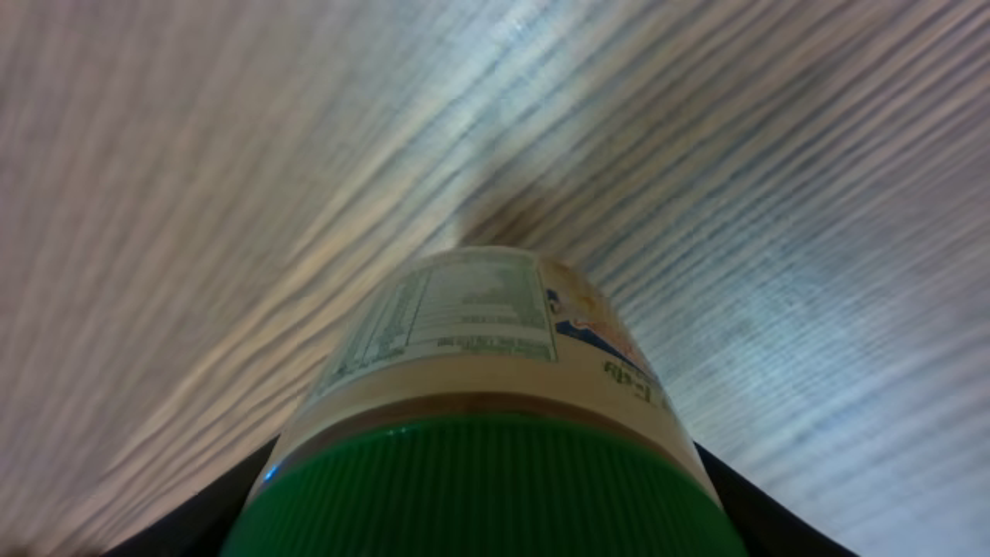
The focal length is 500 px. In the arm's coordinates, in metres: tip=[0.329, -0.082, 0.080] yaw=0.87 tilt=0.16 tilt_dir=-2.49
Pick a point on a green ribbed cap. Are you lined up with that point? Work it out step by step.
Green ribbed cap: pixel (489, 485)
Where the gripper would land: (530, 286)
Gap right in the picture ≈ 0.005 m, ignoring height (the point only appears left of the landing spot because of the viewpoint)
Gap up in the picture ≈ 0.027 m, ignoring height (the point only appears below the landing spot because of the viewpoint)
Picture right, in the arm's axes = (cos(yaw), sin(yaw)) = (cos(0.87), sin(0.87)) = (0.645, 0.764)
Picture up, in the arm's axes = (-sin(yaw), cos(yaw)) = (-0.764, 0.645)
Move = gap right · picture right + gap up · picture up = 0.005 · (0.645, 0.764) + 0.027 · (-0.764, 0.645) = (-0.017, 0.021) m
New position = tip + move = (0.329, -0.082) + (-0.017, 0.021) = (0.312, -0.061) m
Length of the move = √((-0.017)² + 0.021²) = 0.027 m
Lined up (within 0.02 m)? 0.027 ≥ 0.02, so no
